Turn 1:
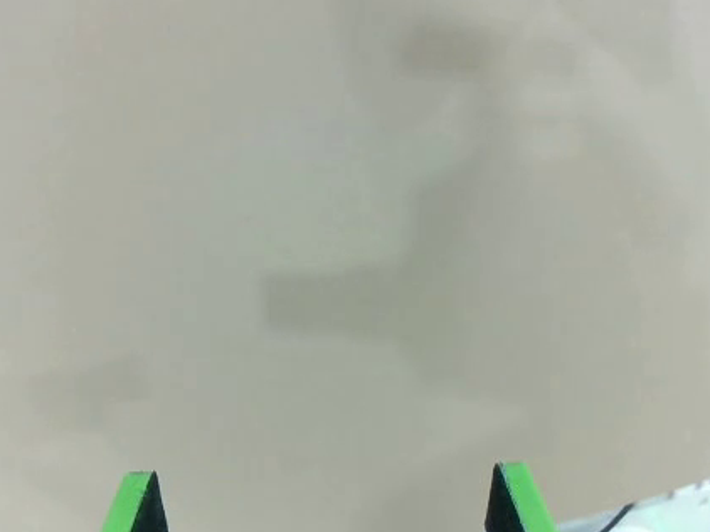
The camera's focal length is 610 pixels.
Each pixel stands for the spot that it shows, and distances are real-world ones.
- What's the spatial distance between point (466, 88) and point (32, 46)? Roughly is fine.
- 21 cm.
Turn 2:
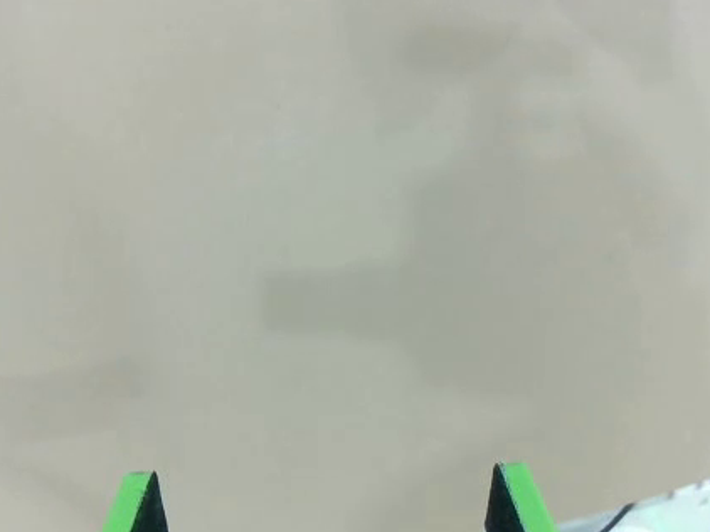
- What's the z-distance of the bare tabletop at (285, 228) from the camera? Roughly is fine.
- 28 cm.
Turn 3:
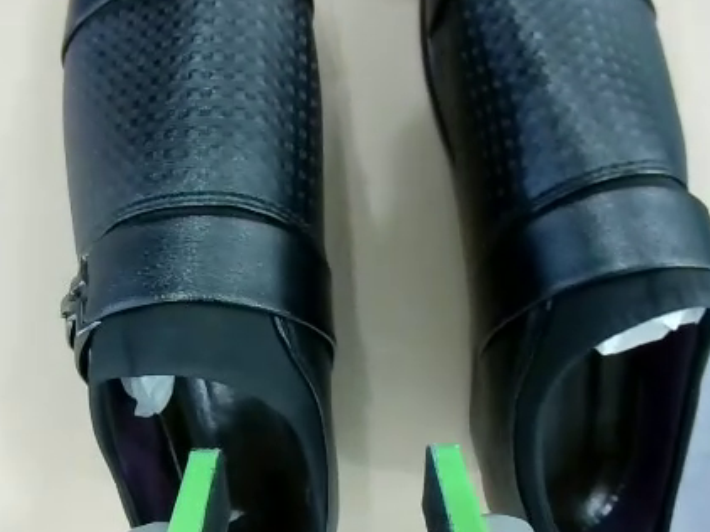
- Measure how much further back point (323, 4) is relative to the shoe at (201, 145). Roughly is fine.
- 5 cm.
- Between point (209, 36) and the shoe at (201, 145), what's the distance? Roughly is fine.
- 3 cm.
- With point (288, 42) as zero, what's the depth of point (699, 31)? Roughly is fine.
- 5 cm.
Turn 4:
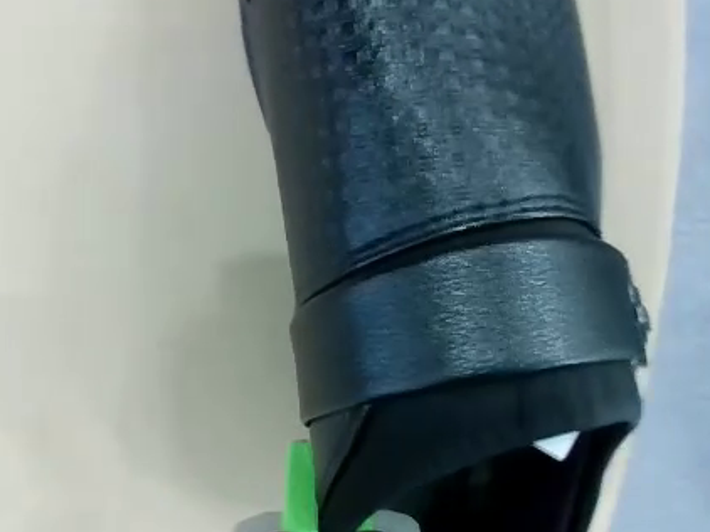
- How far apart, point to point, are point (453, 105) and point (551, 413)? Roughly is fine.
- 6 cm.
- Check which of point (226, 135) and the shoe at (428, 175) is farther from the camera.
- Point (226, 135).
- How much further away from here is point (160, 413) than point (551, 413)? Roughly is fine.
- 12 cm.
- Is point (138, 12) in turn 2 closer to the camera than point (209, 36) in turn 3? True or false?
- False.
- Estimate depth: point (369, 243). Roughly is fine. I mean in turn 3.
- 23 cm.
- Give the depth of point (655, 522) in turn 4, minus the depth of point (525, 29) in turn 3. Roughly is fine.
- 138 cm.
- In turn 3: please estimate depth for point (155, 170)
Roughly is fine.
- 15 cm.
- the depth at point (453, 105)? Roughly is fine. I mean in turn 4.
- 11 cm.
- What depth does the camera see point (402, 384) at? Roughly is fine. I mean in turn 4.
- 10 cm.
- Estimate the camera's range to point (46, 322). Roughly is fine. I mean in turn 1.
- 29 cm.
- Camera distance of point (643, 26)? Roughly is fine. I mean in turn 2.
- 26 cm.
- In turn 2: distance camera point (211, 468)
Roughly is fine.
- 31 cm.
